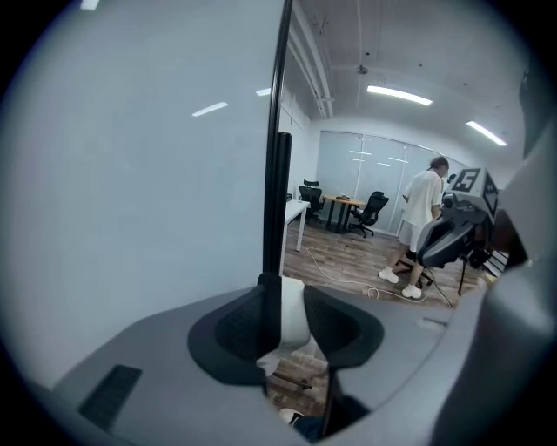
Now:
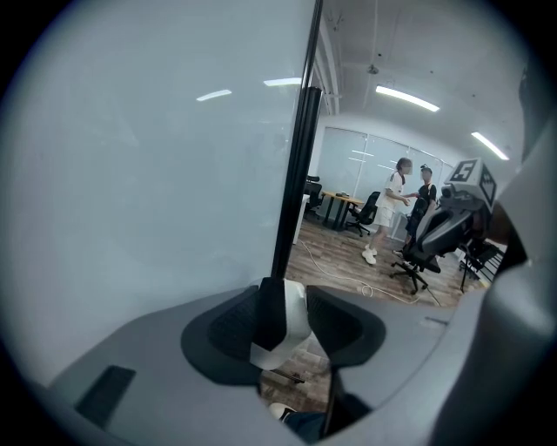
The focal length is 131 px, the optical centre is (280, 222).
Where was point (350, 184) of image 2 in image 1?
[350, 185]
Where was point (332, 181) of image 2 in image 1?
[332, 184]
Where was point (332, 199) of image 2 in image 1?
[332, 202]
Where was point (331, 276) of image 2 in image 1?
[336, 281]
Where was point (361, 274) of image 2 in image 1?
[366, 277]
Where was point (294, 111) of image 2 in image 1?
[261, 169]
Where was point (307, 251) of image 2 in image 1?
[311, 257]
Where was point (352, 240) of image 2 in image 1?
[355, 242]
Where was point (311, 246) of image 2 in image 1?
[314, 252]
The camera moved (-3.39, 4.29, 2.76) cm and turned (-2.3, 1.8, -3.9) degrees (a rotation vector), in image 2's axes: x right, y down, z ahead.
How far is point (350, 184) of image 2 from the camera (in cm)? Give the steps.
Same point in image 1: (350, 185)
Lens distortion: too large to triangulate
Estimated depth ≈ 317.5 cm
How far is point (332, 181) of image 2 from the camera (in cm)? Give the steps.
Same point in image 1: (332, 184)
Lens distortion: small
Without the rotation = (332, 184) rotated by (2.3, -1.8, 3.9) degrees = (331, 182)
Shift in x = 331 - 332 = -1 px, too small to triangulate
Estimated depth ≈ 335.2 cm
